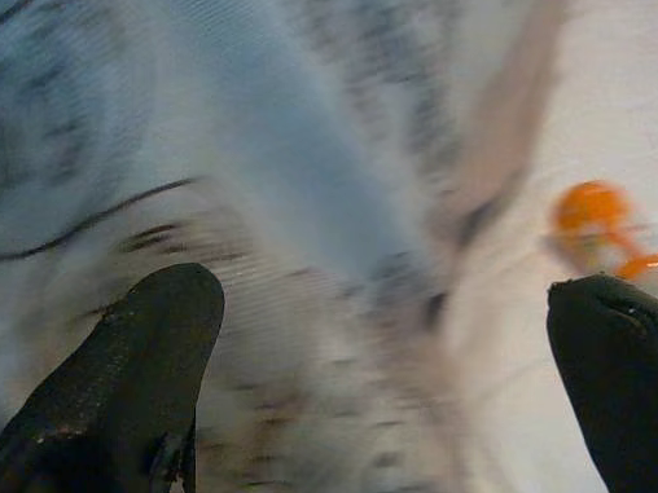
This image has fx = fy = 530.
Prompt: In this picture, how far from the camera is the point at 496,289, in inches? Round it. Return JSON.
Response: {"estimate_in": 16}

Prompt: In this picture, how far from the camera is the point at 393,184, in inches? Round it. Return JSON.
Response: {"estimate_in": 11}

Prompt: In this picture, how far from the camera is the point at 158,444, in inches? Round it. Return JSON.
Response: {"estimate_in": 3}

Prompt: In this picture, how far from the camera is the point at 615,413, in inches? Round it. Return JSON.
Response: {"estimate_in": 3}

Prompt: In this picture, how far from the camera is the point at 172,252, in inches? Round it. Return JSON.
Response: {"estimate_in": 5}

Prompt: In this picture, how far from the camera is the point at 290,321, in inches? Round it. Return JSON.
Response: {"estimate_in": 7}

